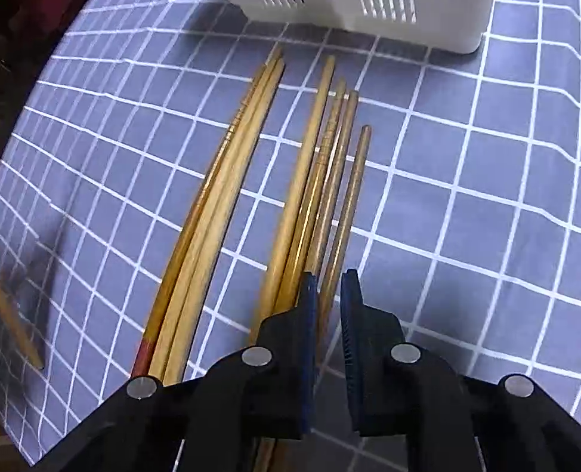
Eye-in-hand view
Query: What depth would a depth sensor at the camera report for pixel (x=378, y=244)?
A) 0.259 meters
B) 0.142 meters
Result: B
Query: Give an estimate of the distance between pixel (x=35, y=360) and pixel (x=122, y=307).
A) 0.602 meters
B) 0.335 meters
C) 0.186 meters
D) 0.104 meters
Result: D
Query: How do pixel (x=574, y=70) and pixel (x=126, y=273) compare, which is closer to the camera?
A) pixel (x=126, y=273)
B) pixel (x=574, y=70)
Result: B
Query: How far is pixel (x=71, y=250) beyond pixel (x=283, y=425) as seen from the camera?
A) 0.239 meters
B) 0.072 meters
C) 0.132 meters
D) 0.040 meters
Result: C
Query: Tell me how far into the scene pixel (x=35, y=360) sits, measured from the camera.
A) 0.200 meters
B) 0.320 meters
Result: A
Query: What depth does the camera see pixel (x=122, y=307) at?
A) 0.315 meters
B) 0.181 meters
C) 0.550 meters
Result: B
